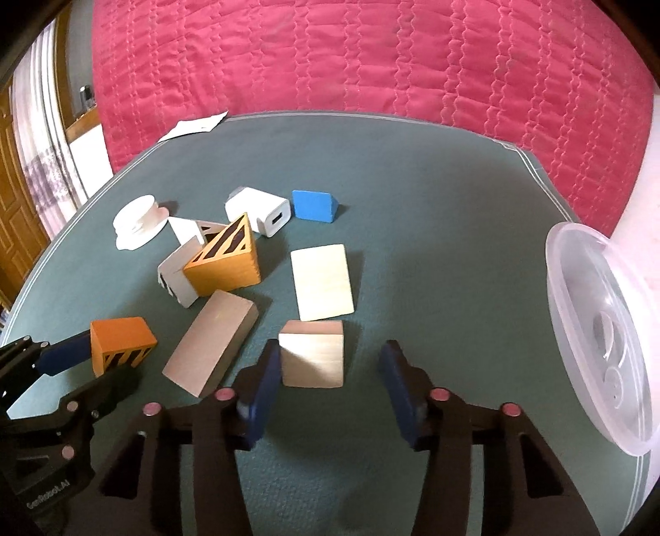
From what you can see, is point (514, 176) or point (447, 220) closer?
point (447, 220)

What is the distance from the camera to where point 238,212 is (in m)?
0.177

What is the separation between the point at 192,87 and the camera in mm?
409

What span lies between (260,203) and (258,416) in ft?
0.485

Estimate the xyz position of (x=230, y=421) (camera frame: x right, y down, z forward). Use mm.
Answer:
(-31, 44, 66)

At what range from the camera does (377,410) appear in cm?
10.8

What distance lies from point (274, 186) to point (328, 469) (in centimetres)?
23.2

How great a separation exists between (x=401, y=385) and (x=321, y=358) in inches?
1.65

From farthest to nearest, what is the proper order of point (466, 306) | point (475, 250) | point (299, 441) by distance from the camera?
point (475, 250) → point (466, 306) → point (299, 441)

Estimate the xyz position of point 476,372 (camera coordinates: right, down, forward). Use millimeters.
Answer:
(80, 52, 117)

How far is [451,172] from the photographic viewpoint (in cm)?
26.1

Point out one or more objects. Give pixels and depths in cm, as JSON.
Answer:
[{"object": "long tan block", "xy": [210, 349], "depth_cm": 11.4}, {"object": "pale wooden wedge", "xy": [313, 353], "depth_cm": 11.1}]

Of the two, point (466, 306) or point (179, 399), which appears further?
point (466, 306)

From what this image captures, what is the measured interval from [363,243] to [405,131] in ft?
0.946

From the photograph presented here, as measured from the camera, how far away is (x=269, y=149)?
0.296 m

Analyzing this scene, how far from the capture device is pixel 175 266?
12.4cm

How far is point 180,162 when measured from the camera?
0.985 ft

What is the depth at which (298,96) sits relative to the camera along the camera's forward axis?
1.386ft
